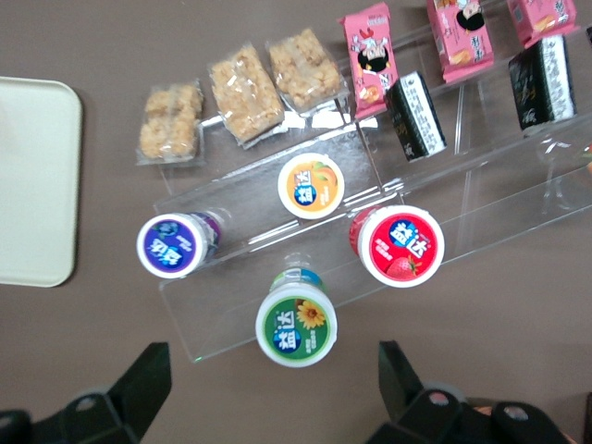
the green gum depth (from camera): 23.7cm
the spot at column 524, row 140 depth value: 44.7cm
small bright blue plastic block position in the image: no small bright blue plastic block in view
